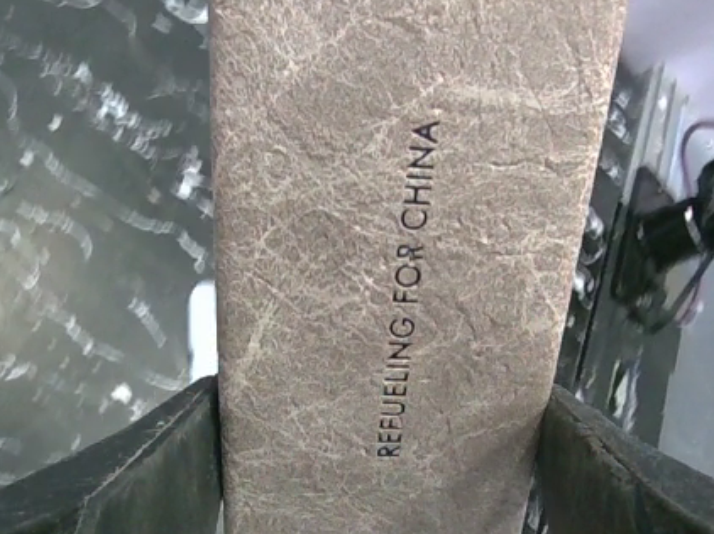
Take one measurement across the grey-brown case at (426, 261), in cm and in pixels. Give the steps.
True size ≈ 6.2 cm
Endpoints: (217, 261), (574, 261)
Apparent size = 574 − 217 = 357 px
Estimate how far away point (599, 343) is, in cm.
60.7
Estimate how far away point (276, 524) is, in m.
0.136
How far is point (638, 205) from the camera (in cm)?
71.1
